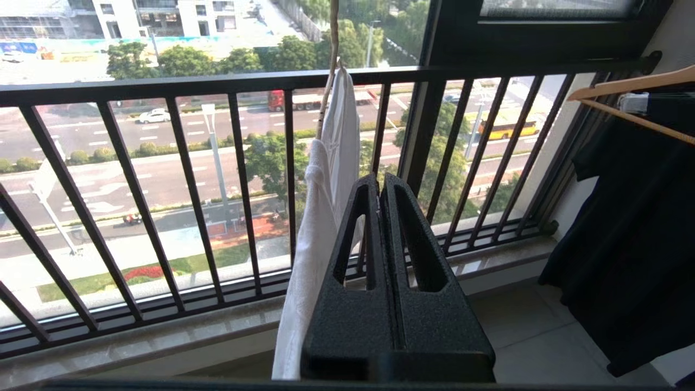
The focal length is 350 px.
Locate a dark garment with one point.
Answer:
(625, 216)

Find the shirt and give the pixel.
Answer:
(320,216)

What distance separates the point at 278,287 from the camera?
0.965 metres
